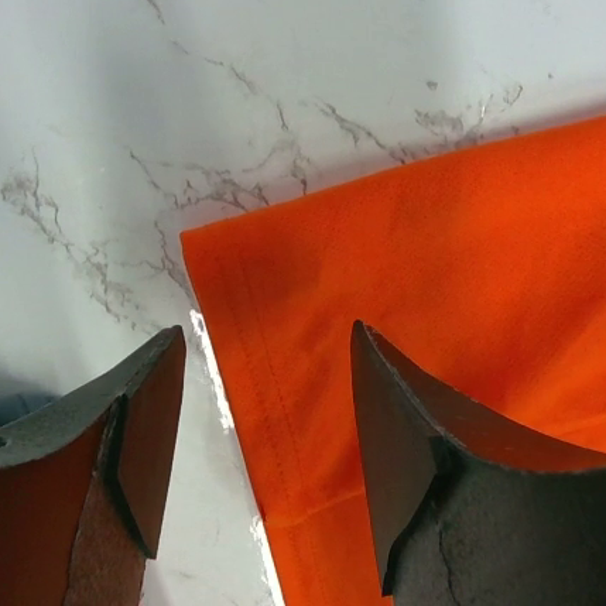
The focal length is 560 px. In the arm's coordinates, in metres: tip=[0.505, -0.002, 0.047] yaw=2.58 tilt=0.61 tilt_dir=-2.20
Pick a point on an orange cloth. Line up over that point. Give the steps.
Orange cloth: at (537, 267)
Spot straight below the gripper: (261, 302)
Offset right in the image: about 0.091 m
Offset up in the image: about 0.010 m
Image right, in the arm's axes = (cos(yaw), sin(yaw)) = (cos(2.58), sin(2.58)) = (-0.846, 0.533)
Image up, in the arm's axes = (-sin(yaw), cos(yaw)) = (-0.533, -0.846)
Move = offset right * image right + offset up * image up = 0.091 * (-0.846, 0.533) + 0.010 * (-0.533, -0.846) = (-0.082, 0.040) m
New position = tip + move = (0.505, -0.002) + (-0.082, 0.040) = (0.423, 0.038) m
Length of the move = sqrt((-0.082)^2 + 0.040^2) = 0.091 m
Lined up before moving (within 0.02 m)? 0.091 >= 0.02, so no
